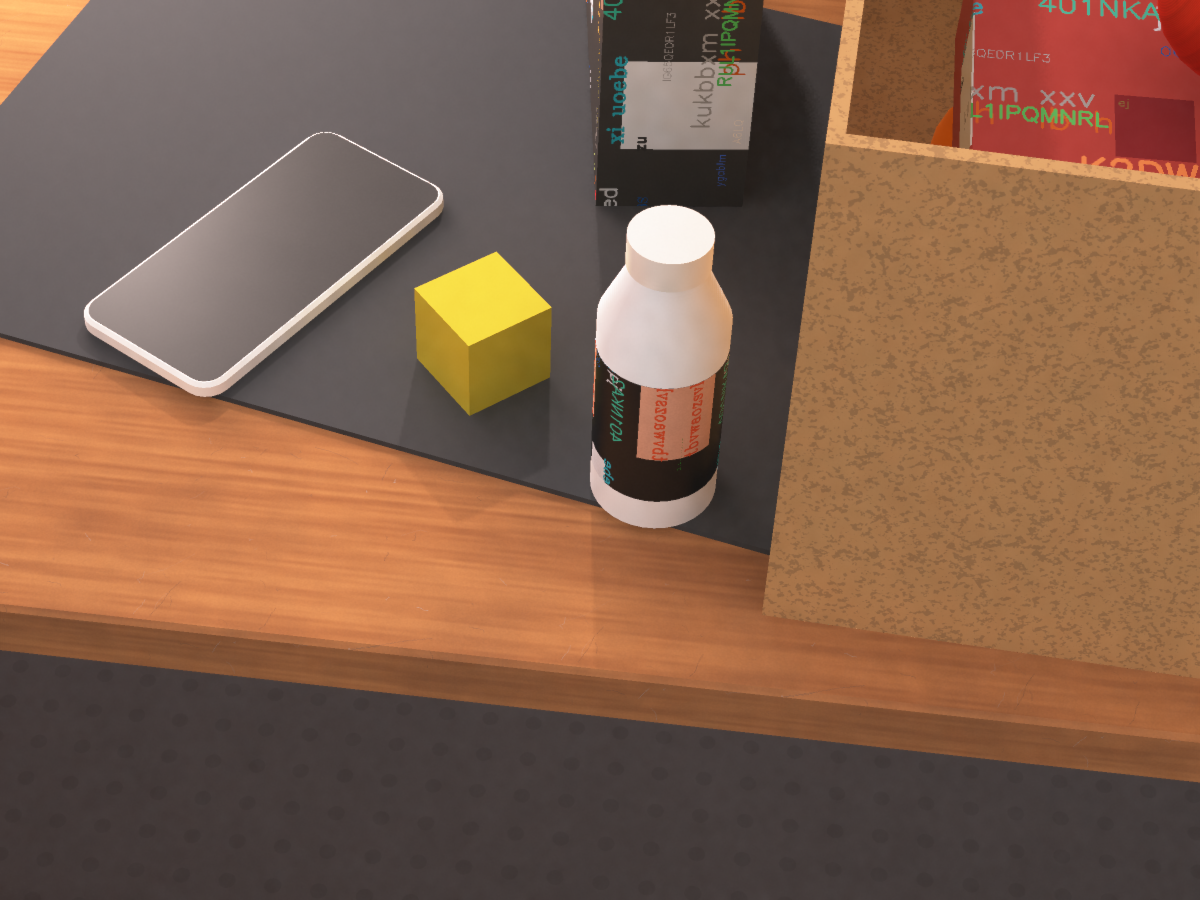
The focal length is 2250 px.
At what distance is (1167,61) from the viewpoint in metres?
0.844

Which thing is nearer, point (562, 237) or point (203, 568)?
point (203, 568)

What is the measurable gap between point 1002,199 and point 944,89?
14.86 inches

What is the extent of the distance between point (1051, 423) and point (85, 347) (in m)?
0.391

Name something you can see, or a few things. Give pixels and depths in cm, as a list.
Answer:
- cube (483, 332): 85.3 cm

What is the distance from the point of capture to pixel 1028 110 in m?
0.831

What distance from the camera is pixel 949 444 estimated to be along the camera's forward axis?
2.420ft

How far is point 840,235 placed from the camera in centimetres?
68.0

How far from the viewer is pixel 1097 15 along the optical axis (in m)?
0.855

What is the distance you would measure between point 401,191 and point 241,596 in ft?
0.714

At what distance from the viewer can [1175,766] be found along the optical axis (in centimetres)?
79.8

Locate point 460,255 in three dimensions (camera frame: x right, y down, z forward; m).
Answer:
(-0.058, -0.081, 0.939)

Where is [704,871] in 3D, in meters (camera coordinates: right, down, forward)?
(0.076, 0.306, 1.635)

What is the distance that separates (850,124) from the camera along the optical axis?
3.297ft

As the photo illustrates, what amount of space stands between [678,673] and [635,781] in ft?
2.967

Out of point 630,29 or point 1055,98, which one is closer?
point 1055,98

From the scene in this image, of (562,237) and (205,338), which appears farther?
(562,237)

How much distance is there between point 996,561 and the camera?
2.544ft
